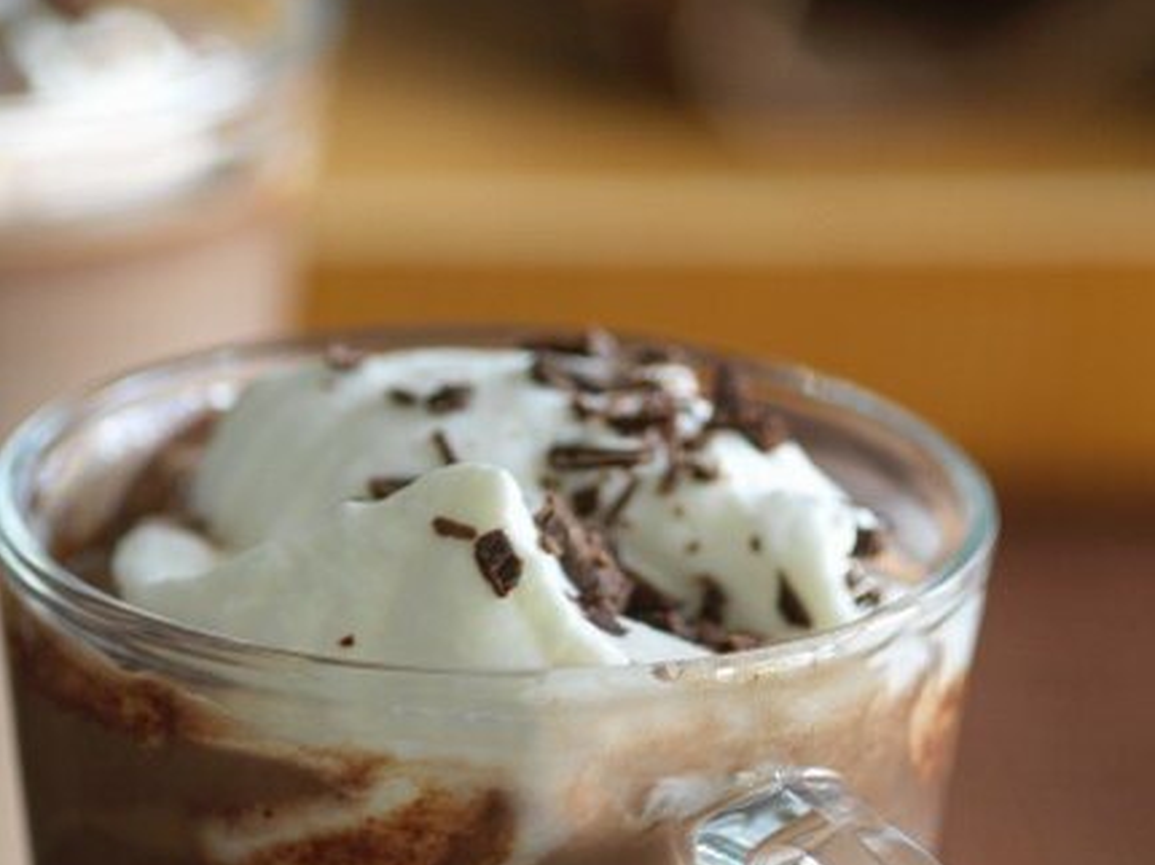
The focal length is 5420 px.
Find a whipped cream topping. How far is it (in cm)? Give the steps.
Position in the image: (503, 514)
Edges: (135, 522), (874, 522)
Span in the image = 874 - 135 = 739 px
Actual span ≈ 5.4 cm
Distance from the camera = focal length × actual span / span in the image = 5420 × 5.4 / 739 = 39.6 cm
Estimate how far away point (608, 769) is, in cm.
38.0
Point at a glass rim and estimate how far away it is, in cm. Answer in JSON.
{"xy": [474, 680], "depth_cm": 37.5}
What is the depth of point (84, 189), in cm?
49.8
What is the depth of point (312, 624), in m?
0.39
